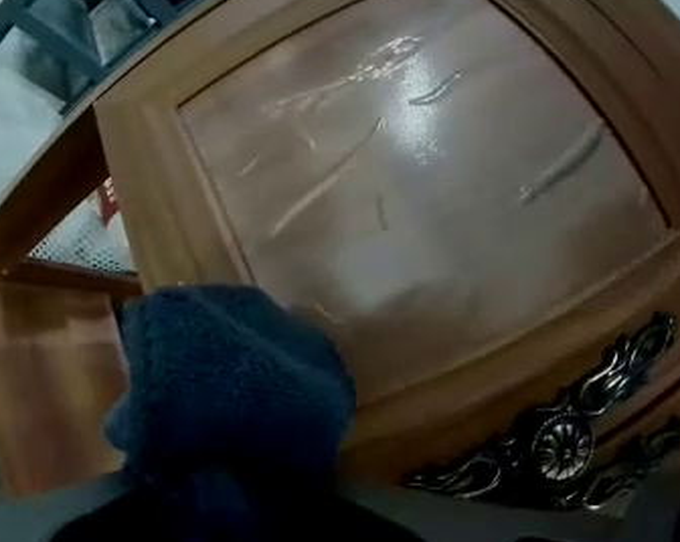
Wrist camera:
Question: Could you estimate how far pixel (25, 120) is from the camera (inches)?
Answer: 18.4

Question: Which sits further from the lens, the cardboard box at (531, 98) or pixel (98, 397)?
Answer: Not visible

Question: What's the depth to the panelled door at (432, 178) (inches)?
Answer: 5.1

